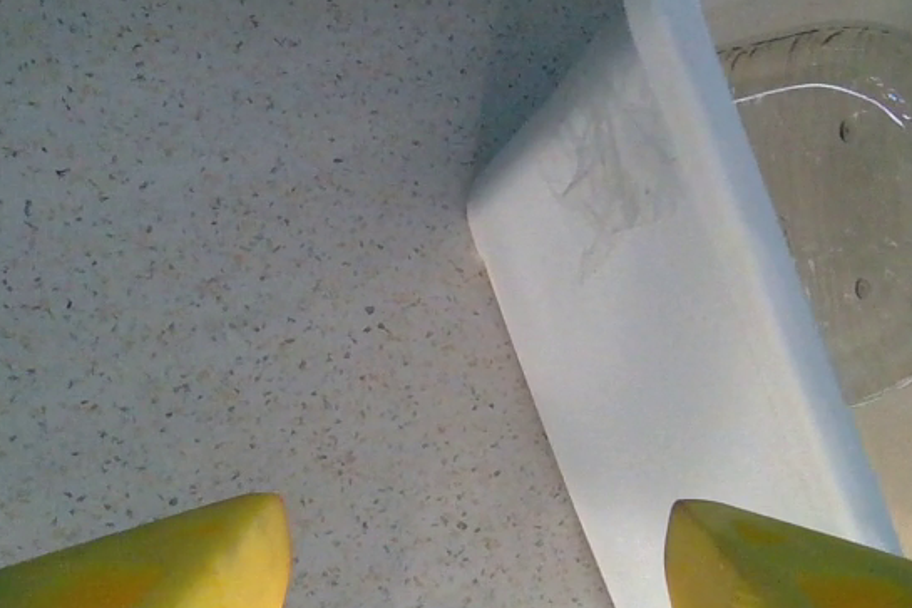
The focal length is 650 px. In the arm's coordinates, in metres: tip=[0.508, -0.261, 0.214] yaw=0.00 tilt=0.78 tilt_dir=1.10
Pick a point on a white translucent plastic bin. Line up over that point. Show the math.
White translucent plastic bin: at (628, 237)
Where the gripper would land: (287, 465)
Error right in the picture ≈ 0.082 m
Error up in the picture ≈ 0.073 m
Picture right, in the arm's axes = (cos(yaw), sin(yaw)) = (cos(0.00), sin(0.00)) = (1.000, 0.000)
Picture up, in the arm's axes = (-sin(yaw), cos(yaw)) = (0.000, 1.000)
Move = error right × picture right + error up × picture up = 0.082 × (1.000, 0.000) + 0.073 × (0.000, 1.000) = (0.082, 0.073) m
Goal = tip + move = (0.508, -0.261) + (0.082, 0.073) = (0.590, -0.188) m
Length of the move = √(0.082² + 0.073²) = 0.110 m
Already lined up (within 0.02 m)? 0.110 ≥ 0.02, so no
